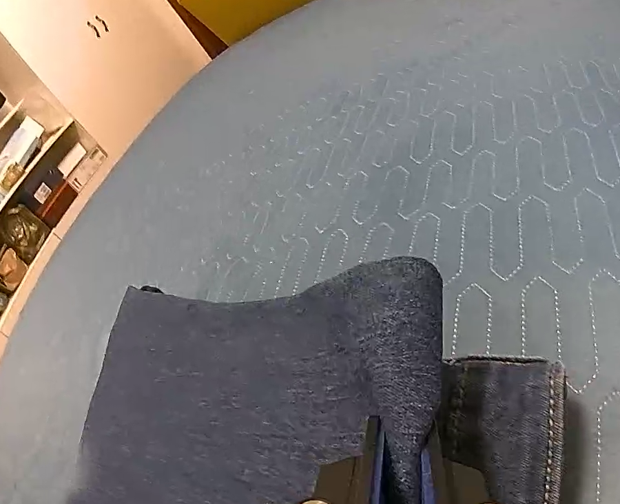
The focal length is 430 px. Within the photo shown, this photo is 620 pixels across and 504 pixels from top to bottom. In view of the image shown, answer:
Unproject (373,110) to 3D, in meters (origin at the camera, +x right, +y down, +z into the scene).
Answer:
(0.062, -0.155, 0.443)

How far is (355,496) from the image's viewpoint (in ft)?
0.264

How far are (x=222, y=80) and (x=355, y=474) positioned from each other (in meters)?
1.150

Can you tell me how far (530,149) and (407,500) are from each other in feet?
0.867

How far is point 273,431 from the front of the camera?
18.4cm

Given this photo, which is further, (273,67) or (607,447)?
(273,67)

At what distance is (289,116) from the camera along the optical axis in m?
0.567

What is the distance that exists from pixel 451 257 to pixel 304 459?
0.148 meters

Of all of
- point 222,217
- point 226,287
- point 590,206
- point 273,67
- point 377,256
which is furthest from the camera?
point 273,67

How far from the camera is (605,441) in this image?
13.2 centimetres

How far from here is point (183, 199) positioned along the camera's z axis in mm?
586

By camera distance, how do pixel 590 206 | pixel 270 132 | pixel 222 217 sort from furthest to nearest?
1. pixel 270 132
2. pixel 222 217
3. pixel 590 206

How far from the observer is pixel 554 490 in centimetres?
10.5

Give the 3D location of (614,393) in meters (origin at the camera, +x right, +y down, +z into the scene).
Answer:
(0.131, 0.058, 0.142)

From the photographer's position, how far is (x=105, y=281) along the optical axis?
586 mm

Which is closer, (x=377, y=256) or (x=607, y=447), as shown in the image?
(x=607, y=447)

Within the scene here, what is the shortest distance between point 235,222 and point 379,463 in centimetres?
36.8

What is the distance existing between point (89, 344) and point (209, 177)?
270mm

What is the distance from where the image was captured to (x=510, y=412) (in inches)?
4.96

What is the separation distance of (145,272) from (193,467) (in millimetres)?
340

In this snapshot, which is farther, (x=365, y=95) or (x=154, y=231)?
(x=154, y=231)

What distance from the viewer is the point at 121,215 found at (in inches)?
29.78

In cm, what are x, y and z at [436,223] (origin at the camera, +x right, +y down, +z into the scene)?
(8.3, -2.0, 27.4)
